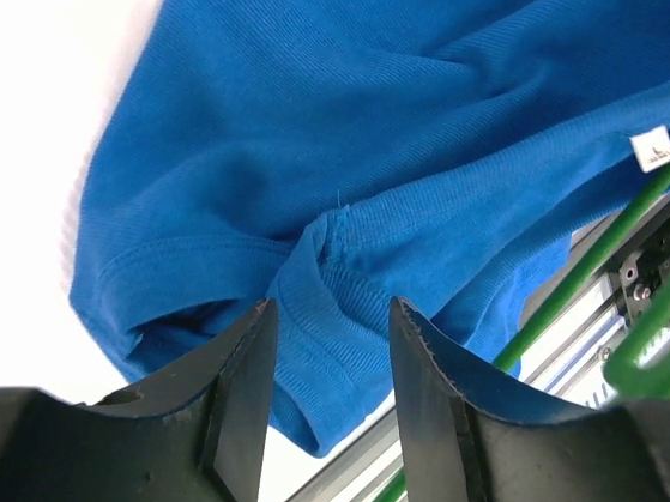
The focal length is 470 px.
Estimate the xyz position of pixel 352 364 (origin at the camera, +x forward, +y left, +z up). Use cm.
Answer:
(18.5, -0.7, -4.5)

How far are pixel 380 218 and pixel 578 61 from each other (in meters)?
0.108

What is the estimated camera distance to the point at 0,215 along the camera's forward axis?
16.6 centimetres

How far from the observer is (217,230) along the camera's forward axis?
176mm

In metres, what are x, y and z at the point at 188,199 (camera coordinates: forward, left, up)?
(0.174, 0.055, 0.019)

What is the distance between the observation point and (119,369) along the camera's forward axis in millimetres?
168

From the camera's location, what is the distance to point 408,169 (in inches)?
7.78

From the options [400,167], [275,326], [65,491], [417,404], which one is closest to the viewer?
[65,491]

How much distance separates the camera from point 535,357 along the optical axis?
330 mm

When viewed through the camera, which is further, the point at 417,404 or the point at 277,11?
the point at 277,11

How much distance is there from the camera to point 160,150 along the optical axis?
0.574 ft

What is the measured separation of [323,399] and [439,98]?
13.6 centimetres

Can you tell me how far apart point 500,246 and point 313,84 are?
106 millimetres

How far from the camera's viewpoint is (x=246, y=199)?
0.186 meters

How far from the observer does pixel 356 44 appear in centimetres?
19.8

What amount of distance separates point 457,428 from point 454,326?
17.2 cm

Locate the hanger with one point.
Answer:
(592, 260)

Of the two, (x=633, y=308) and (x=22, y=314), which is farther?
(x=633, y=308)
